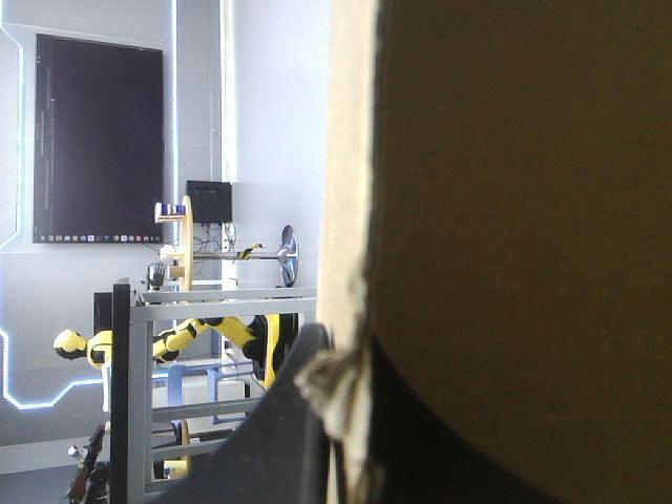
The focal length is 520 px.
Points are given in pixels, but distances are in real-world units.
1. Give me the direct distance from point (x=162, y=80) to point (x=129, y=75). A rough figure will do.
Roughly 1 ft
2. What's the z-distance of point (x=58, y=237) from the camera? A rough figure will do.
Roughly 17 ft
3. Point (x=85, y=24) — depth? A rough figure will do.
Roughly 17 ft
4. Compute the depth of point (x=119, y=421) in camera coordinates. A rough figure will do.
Roughly 6 ft
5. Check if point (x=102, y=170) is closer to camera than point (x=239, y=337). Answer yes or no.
No
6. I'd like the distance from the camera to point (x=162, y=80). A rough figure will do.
Roughly 18 ft
